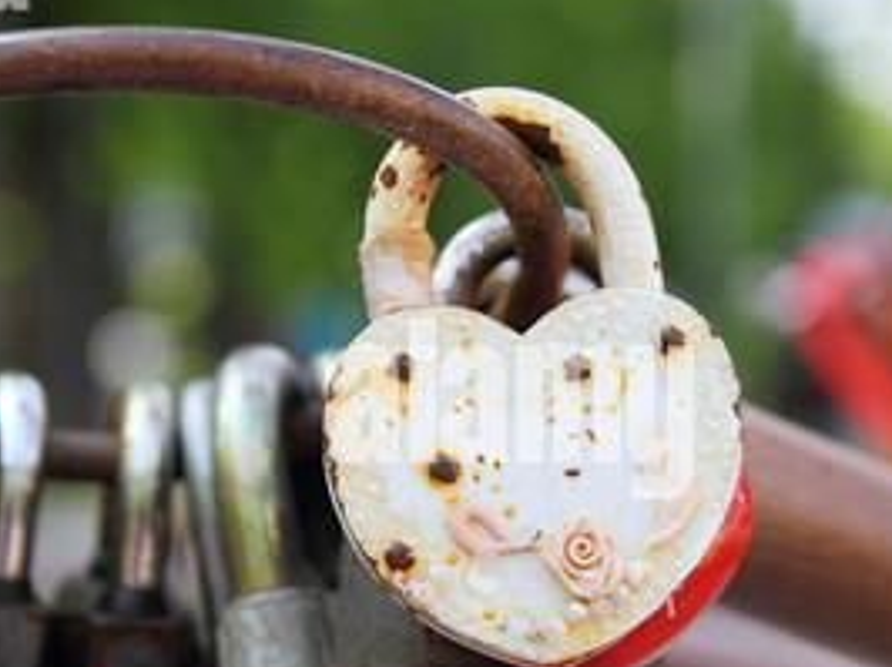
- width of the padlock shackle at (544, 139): 35mm
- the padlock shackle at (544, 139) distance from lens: 360mm
